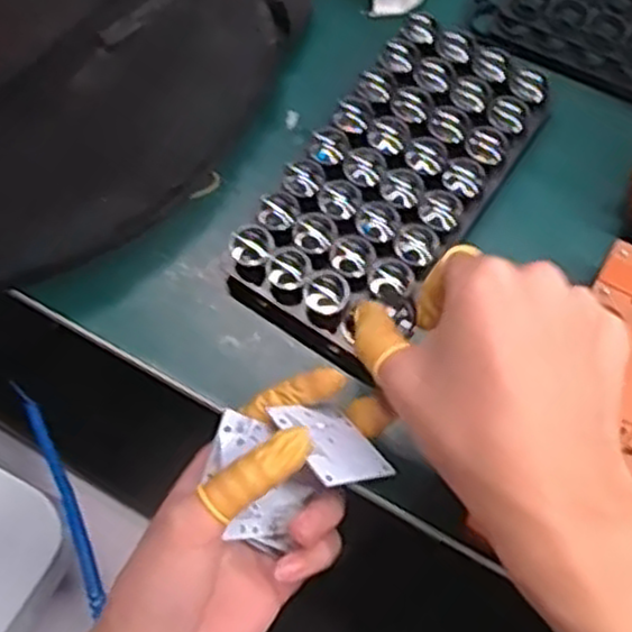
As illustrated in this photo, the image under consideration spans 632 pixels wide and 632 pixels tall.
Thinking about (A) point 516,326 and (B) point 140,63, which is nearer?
(A) point 516,326

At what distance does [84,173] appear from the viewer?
0.465 metres

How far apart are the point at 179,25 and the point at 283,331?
7.37 inches

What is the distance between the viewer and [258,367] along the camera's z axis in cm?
44.0

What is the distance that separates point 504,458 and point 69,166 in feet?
0.999

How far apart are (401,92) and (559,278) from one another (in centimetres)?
17.7

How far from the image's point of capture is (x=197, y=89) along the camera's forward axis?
471 mm

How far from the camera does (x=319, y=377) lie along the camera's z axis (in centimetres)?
36.5

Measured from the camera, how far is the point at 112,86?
46.6 cm

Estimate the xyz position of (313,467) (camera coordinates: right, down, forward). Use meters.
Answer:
(-0.001, 0.061, 0.336)

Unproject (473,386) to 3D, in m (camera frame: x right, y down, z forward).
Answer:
(0.057, 0.026, 0.299)

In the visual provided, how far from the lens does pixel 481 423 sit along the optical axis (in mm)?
294

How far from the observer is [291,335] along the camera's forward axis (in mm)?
443

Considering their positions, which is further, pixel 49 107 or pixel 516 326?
pixel 49 107

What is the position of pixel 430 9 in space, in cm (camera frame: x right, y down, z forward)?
(7.2, -19.3, 51.4)

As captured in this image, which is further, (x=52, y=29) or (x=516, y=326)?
(x=52, y=29)

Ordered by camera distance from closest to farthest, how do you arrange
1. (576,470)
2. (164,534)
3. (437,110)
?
1. (576,470)
2. (164,534)
3. (437,110)

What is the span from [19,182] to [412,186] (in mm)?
222

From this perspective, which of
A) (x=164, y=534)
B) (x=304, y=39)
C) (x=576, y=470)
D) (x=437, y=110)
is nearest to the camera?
(x=576, y=470)

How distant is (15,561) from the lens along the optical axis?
517 mm

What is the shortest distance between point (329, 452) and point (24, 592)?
281 millimetres

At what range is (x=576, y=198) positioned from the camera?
1.512 feet

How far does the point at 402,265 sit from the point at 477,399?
0.436 feet
